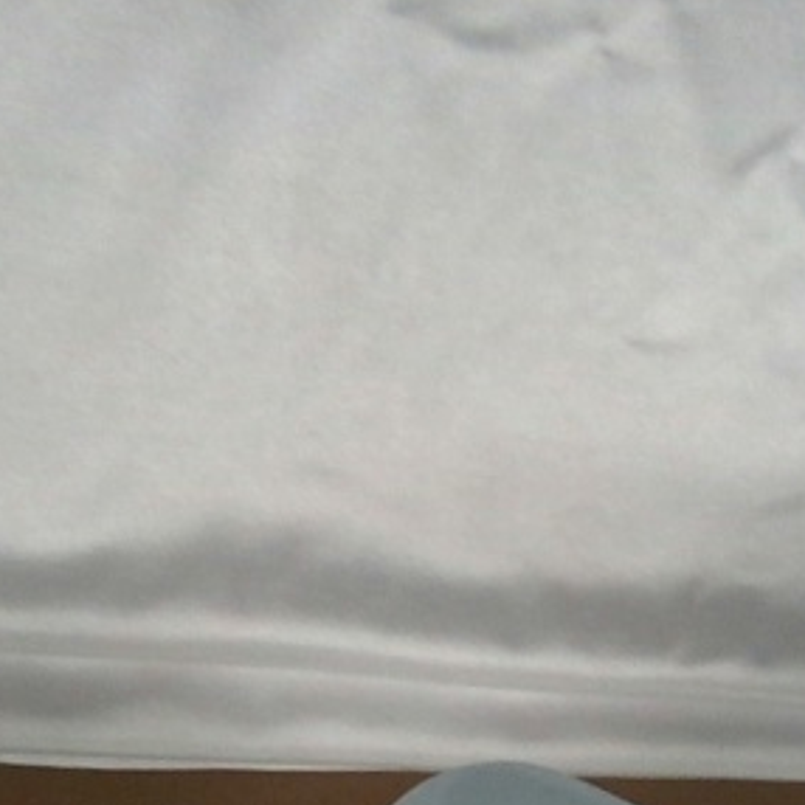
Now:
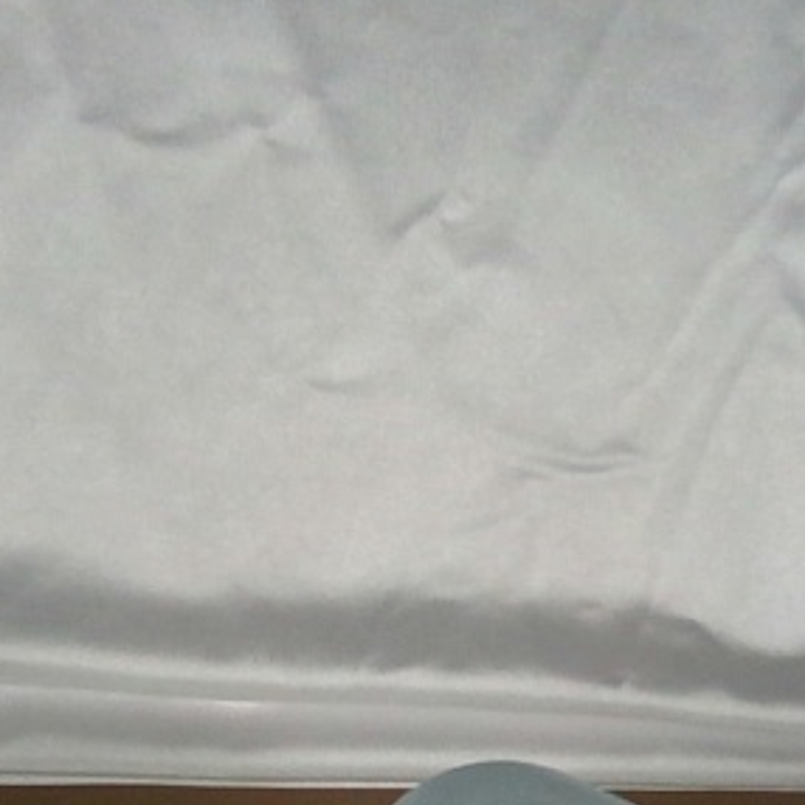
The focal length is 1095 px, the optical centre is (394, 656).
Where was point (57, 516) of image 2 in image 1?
[340, 482]
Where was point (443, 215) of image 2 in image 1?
[792, 153]
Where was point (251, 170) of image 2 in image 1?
[584, 85]
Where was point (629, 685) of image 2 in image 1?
out of view
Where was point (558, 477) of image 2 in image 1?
out of view
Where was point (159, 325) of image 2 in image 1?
[465, 265]
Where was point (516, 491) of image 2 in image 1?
out of view
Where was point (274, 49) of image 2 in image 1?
out of view
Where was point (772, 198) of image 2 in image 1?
out of view
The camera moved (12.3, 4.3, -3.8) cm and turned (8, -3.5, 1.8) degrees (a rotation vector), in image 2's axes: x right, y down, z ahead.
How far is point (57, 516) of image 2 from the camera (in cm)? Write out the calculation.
Same point in image 1: (340, 482)
Lens distortion: small
Without the rotation = (340, 482) rotated by (-8, 3.5, -1.8) degrees = (404, 637)
Shift in x = 404 - 57 = 347 px
Pixels from centre = 404 - 394 = 10 px
Depth = (focal length * move right - pixels from centre * move ahead) / shift = (1095 * 12.3 - 10 * (-3.8)) / 347 = (13468.5 - (-38)) / 347 = 13506.5 / 347 = 38.9 cm
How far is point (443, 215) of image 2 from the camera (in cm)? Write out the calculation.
Same point in image 1: (792, 153)
Lens distortion: small
Without the rotation = (792, 153) rotated by (-8, 3.5, -1.8) degrees = (833, 306)
Shift in x = 833 - 443 = 390 px
Pixels from centre = 833 - 394 = 439 px
Depth = (focal length * move right - pixels from centre * move ahead) / shift = (1095 * 12.3 - 439 * (-3.8)) / 390 = (13468.5 - (-1668.2)) / 390 = 15136.7 / 390 = 38.8 cm
